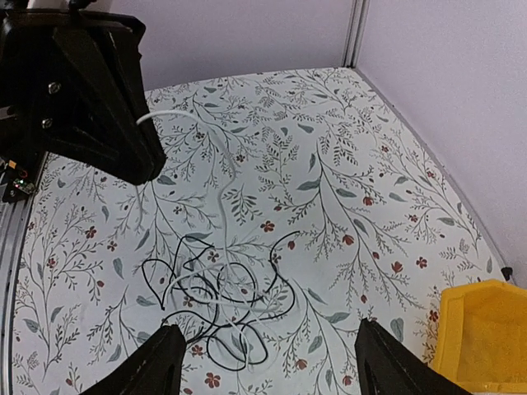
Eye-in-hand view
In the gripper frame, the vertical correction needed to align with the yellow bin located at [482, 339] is 18.5 cm down.
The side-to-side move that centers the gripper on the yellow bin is 27.7 cm to the right.
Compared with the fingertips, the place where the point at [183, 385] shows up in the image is lower.
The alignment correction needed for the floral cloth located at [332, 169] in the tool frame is 10.4 cm to the right and 5.5 cm down.
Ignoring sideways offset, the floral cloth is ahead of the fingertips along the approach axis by 33.6 cm.
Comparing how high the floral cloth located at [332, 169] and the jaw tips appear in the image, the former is higher.
